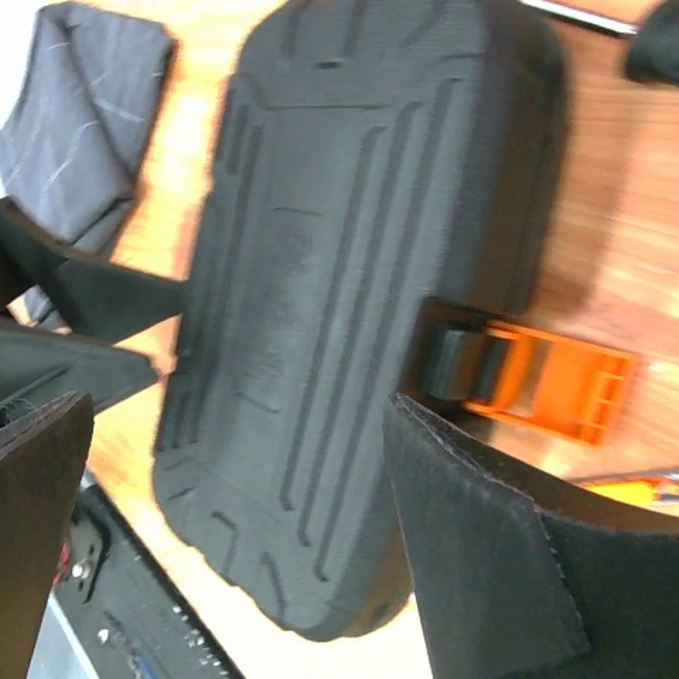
- Tapping the orange latch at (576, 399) on its left edge sends it which way, toward the centre or away from the centre of the image?
a: away from the centre
b: toward the centre
- a
- The orange latch lands on which side, left or right, if the image is flipped top-to-bottom?
a: right
b: left
- a
